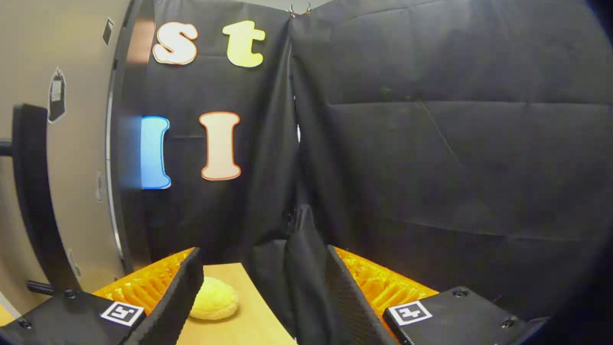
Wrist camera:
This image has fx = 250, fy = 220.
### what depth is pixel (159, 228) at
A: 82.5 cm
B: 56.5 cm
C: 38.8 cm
A

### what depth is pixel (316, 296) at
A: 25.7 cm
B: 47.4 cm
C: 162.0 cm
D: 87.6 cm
D

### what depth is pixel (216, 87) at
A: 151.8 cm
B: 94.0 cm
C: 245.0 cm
B

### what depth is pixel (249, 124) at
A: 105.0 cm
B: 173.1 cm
A

